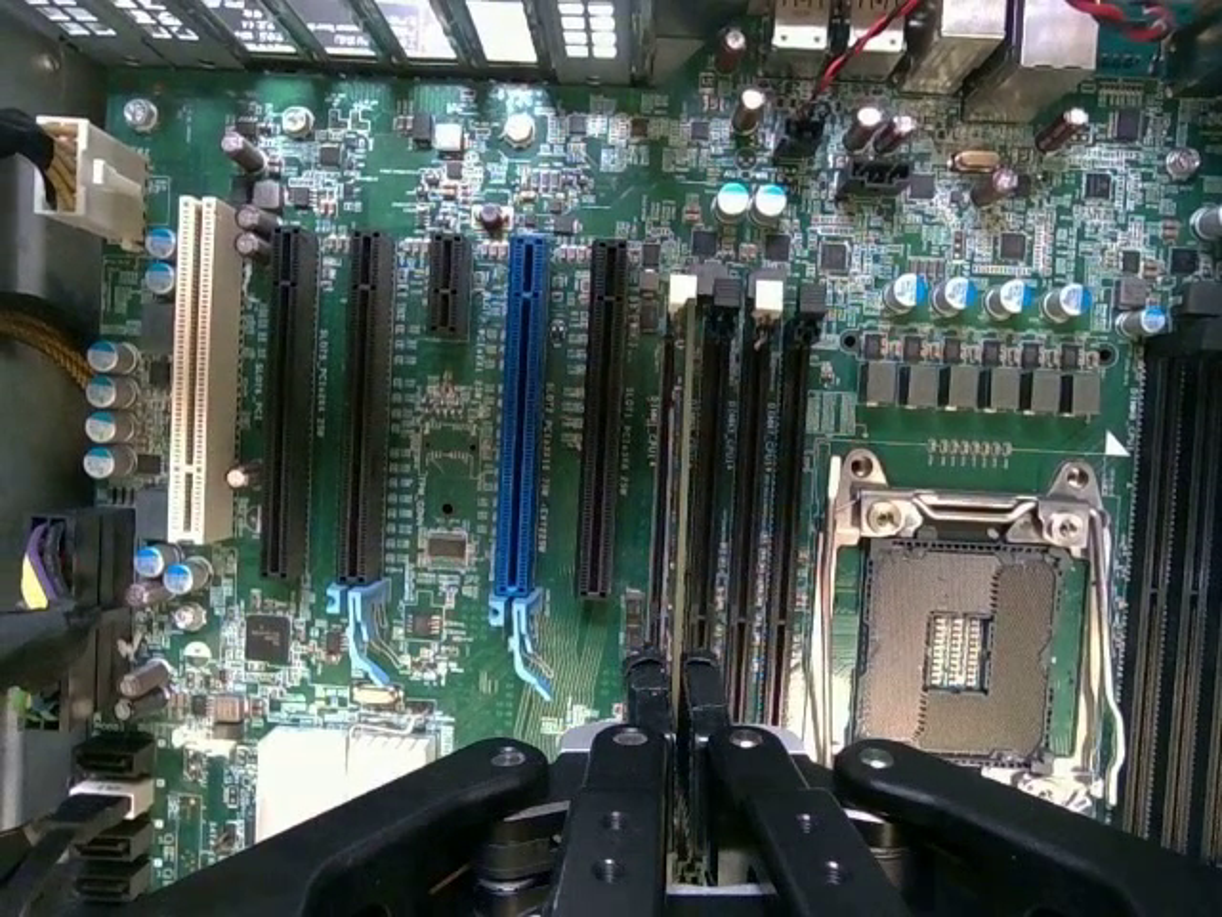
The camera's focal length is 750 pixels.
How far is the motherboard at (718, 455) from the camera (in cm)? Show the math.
Actual span: about 26.9 cm
Endpoints: (100, 478), (1136, 440)
Apparent span = sqrt((1136 - 100)^2 + (478 - 440)^2) = 1037 px
Depth = focal length * actual span / apparent span = 750 * 26.9 / 1037 = 19.5 cm
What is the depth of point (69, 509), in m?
0.20
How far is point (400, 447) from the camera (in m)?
0.20
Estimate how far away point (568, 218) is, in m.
0.20
